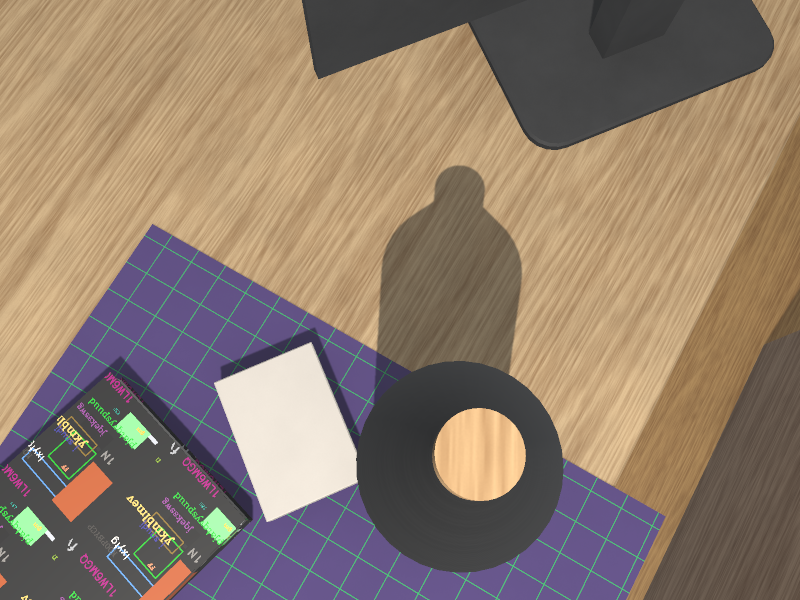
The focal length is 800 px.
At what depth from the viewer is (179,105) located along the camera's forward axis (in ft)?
2.072

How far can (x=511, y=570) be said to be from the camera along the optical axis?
1.804 feet

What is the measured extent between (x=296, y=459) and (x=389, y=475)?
0.789 feet

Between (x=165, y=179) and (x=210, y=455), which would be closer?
(x=210, y=455)

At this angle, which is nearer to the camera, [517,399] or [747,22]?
[517,399]

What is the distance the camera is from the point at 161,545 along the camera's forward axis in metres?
0.526

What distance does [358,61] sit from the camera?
538mm

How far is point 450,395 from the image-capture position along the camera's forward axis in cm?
31.0

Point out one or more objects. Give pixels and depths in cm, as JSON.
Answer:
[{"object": "bottle", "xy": [462, 463], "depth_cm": 26.2}]

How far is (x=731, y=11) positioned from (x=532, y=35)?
0.537 feet

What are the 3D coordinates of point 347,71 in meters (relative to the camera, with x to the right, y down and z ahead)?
(-0.042, -0.183, 0.640)

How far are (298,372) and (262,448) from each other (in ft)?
0.186

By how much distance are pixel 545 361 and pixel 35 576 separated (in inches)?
14.78

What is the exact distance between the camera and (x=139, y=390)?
1.891ft

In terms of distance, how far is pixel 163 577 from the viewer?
1.711 feet

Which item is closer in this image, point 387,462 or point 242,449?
point 387,462

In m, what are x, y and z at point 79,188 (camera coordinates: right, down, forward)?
(-0.246, -0.086, 0.614)

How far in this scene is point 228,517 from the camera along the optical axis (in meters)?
0.531
